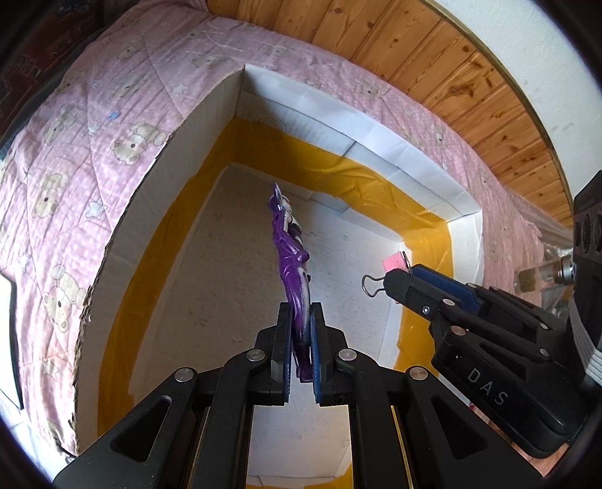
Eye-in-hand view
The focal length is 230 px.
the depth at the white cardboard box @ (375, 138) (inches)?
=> Close to 5.4 in.
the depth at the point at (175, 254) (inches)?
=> Close to 6.3 in.
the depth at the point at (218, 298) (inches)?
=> Close to 7.4 in.
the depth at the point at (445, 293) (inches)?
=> Close to 4.2 in.
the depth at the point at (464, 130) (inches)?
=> Close to 15.6 in.
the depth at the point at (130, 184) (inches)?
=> Close to 7.2 in.
